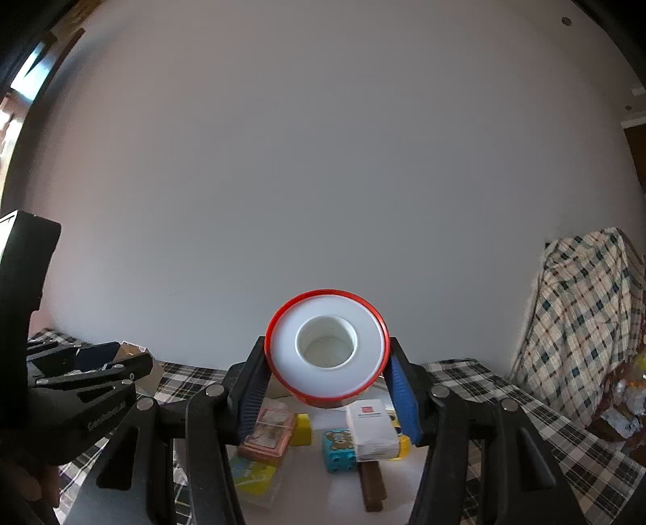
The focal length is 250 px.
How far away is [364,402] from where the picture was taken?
244mm

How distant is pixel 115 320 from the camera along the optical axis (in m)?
0.385

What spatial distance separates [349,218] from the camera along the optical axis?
416 mm

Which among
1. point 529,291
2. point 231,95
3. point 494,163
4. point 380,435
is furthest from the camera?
point 529,291

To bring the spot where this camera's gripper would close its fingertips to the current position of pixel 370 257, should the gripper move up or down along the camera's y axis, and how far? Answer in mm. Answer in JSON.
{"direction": "up", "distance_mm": 74}

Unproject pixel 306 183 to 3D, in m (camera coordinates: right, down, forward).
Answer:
(-0.032, -0.162, 0.402)

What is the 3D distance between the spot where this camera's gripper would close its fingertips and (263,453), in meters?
0.134

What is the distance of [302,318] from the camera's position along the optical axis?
11.1 centimetres

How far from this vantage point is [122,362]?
117 millimetres

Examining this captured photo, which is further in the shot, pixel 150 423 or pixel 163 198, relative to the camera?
pixel 163 198

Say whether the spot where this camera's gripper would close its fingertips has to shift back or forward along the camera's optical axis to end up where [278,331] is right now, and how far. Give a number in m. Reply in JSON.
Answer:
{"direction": "back", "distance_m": 0.022}

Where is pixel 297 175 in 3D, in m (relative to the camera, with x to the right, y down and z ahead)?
(-0.048, -0.177, 0.399)

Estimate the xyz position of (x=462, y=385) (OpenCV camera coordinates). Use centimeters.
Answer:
(24.8, 19.4, 36.9)

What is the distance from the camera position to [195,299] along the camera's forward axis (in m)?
0.403

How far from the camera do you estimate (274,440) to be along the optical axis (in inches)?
7.36

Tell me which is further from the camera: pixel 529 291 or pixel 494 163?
pixel 529 291

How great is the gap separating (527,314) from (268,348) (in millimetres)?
672

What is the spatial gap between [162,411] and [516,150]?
762 millimetres

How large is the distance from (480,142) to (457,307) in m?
0.381

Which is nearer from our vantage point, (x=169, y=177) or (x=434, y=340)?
(x=169, y=177)

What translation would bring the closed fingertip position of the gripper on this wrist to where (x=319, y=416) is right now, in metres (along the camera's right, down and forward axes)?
(-0.009, 0.146, 0.162)

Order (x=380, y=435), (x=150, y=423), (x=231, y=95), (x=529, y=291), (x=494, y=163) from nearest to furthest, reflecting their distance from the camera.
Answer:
(x=150, y=423) → (x=380, y=435) → (x=231, y=95) → (x=494, y=163) → (x=529, y=291)

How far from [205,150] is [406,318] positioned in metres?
0.493

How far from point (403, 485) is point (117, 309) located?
1.884 feet

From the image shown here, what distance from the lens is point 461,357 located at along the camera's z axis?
473mm

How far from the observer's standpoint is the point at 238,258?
405mm

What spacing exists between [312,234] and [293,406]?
27.1cm
